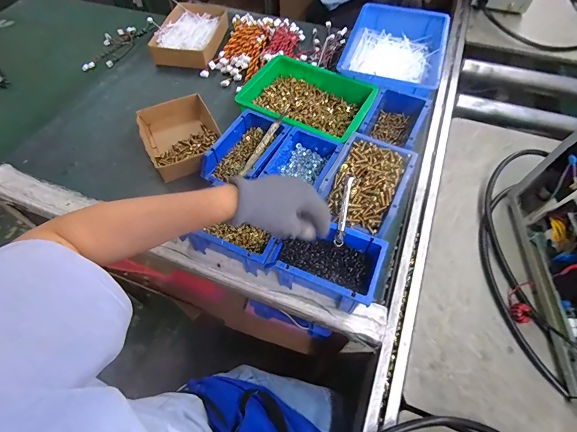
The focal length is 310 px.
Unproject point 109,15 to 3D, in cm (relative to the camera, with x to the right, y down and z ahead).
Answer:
(-59.5, -66.8, 102.6)

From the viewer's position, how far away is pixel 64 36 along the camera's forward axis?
3.314 feet

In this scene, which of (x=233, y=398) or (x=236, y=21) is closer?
(x=233, y=398)

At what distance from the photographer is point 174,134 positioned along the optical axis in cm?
64.4

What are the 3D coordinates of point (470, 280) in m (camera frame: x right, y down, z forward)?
(0.299, 0.107, 0.508)

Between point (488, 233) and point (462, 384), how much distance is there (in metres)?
0.264

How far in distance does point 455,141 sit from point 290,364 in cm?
83.4

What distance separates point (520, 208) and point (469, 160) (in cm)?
13.6

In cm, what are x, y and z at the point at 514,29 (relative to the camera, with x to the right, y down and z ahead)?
(63.2, -52.3, 86.4)

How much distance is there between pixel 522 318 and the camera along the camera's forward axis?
1.525 ft

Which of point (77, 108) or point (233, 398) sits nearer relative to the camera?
point (233, 398)

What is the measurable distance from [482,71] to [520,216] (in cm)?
46.9

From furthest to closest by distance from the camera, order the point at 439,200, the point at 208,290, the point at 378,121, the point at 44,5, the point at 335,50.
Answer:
the point at 44,5 → the point at 208,290 → the point at 335,50 → the point at 378,121 → the point at 439,200

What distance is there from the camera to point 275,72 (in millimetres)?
676

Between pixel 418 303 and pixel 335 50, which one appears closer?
pixel 418 303

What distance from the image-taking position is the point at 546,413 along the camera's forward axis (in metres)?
0.417

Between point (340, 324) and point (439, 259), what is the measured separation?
0.215 m

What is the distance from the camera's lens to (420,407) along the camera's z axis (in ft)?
1.375

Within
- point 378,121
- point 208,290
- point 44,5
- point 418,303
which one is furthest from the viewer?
point 44,5

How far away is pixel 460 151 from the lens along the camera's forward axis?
64.9 centimetres

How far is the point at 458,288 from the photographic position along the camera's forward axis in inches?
19.73

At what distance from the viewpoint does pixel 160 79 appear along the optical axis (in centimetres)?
76.0

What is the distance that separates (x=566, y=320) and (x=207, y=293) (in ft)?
2.546
